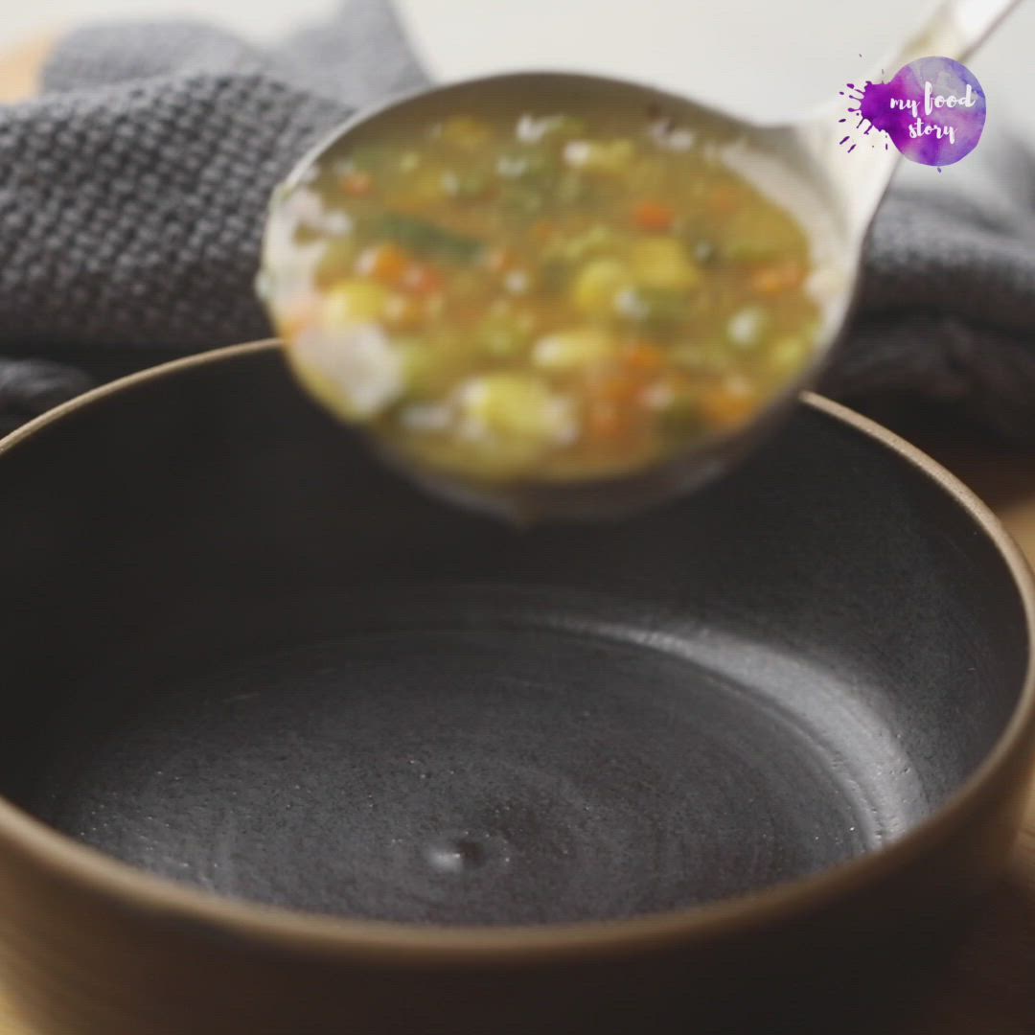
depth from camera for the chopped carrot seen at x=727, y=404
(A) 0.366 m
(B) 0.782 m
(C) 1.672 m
A
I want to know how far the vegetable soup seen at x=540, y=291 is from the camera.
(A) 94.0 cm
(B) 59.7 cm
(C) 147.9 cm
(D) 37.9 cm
D
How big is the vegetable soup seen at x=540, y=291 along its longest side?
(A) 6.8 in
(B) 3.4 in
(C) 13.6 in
B
